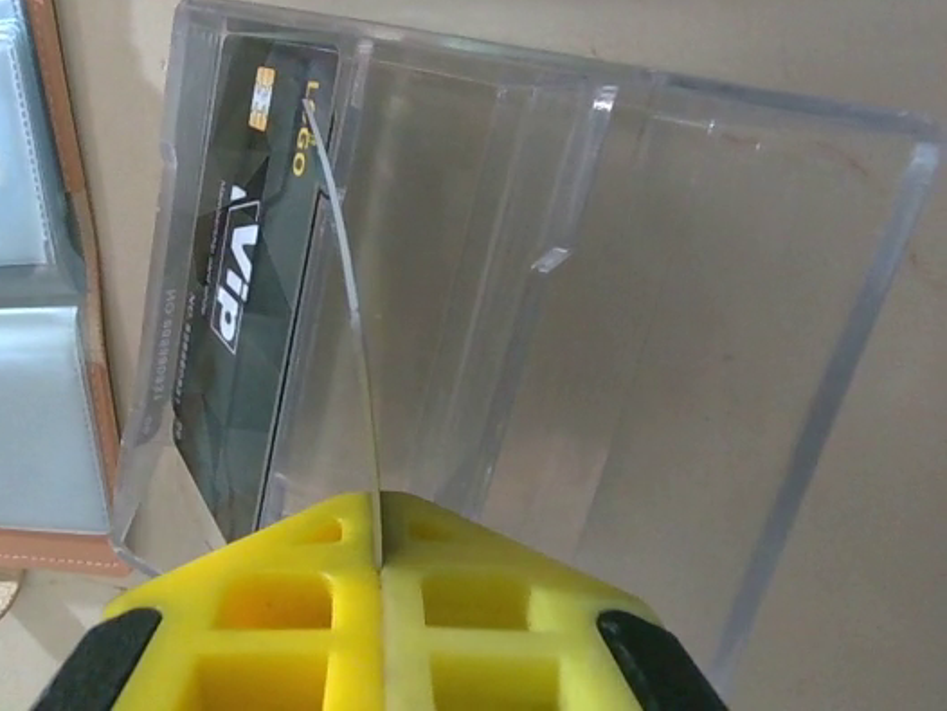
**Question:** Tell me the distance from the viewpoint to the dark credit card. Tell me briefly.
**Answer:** Approximately 5.7 inches.

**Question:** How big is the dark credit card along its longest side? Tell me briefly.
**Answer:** Maybe 4.2 inches.

